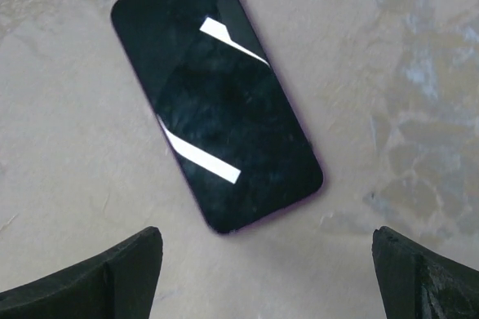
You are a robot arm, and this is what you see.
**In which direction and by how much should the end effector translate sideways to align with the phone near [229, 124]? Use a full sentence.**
Measured left/right from the fingertips, the phone near [229, 124] sits 2 centimetres to the left.

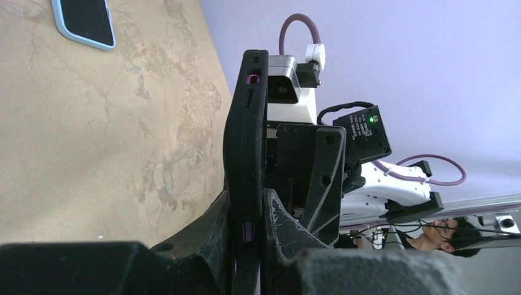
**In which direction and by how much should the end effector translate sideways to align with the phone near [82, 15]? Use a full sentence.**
Measured left/right from the fingertips, the phone near [82, 15] sits 23 centimetres to the left.

